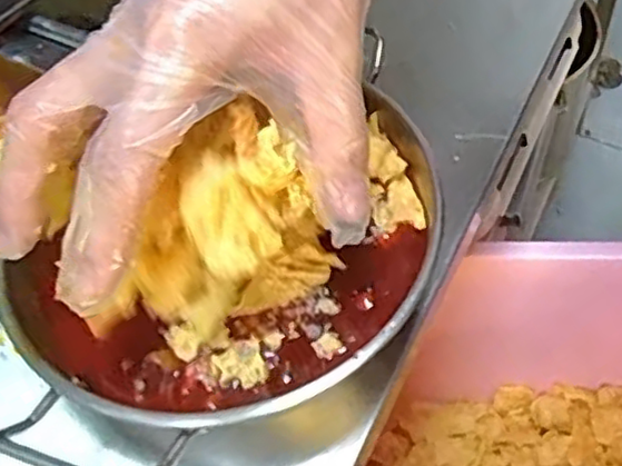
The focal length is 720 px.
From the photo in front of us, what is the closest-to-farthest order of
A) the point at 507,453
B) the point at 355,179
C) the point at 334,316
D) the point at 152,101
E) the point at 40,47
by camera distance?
the point at 152,101, the point at 355,179, the point at 334,316, the point at 40,47, the point at 507,453

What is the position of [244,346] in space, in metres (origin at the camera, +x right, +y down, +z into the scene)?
(-0.026, 0.048, 0.320)

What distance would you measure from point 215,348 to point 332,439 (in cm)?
7.8

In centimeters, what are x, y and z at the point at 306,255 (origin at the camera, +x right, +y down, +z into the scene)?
(0.0, 1.0, 32.4)

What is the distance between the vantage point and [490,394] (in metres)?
0.855

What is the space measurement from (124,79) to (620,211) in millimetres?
1125

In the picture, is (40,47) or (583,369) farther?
(583,369)

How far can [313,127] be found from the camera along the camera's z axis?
26.9cm

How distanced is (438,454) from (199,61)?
0.700m

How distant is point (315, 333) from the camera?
0.320m

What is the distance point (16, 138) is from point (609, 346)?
0.687m

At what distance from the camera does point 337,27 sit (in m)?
0.262

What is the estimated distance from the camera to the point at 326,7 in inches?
10.19

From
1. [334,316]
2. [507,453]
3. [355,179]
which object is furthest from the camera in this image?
[507,453]

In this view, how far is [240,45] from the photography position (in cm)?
25.6

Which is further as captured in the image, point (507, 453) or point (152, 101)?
point (507, 453)

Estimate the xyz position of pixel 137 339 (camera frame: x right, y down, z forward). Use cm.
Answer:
(-7.1, 4.5, 33.2)

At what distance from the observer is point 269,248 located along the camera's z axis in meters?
0.273

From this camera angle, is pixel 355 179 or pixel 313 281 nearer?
pixel 355 179

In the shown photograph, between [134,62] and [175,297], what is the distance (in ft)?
0.324

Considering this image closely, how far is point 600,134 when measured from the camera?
1329mm

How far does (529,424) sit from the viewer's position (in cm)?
82.9
